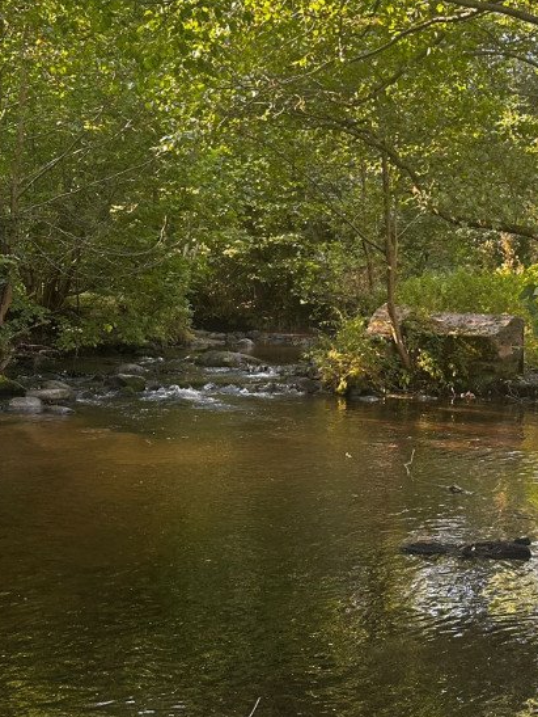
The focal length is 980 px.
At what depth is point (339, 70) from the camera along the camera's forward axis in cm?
1072

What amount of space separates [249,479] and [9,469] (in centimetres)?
285

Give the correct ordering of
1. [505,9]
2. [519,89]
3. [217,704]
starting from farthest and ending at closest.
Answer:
[519,89] → [505,9] → [217,704]

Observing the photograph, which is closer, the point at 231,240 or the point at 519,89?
the point at 519,89

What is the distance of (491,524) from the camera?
960 cm

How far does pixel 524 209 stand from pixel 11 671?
35.2 ft

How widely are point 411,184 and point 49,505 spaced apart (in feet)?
28.0

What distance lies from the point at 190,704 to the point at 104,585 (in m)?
2.34

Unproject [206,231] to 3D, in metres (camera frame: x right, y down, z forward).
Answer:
(-1.48, -3.06, 23.49)

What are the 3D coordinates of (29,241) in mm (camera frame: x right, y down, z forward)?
(-4979, -2476, 20922)

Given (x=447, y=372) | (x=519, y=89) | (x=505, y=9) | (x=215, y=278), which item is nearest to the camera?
(x=505, y=9)

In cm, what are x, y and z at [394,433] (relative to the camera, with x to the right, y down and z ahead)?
(193, 112, 1506)

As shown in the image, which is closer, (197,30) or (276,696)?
(276,696)

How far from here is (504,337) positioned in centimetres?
1865

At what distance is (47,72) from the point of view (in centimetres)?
1886

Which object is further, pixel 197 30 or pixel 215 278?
pixel 215 278

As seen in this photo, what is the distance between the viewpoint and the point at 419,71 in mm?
10983

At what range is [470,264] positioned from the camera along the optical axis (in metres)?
23.1

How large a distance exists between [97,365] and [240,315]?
31.7 feet

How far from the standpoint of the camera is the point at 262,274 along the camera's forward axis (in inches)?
1154

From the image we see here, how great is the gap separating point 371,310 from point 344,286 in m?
1.06

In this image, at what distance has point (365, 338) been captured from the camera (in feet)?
63.6

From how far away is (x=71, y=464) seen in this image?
40.9 ft
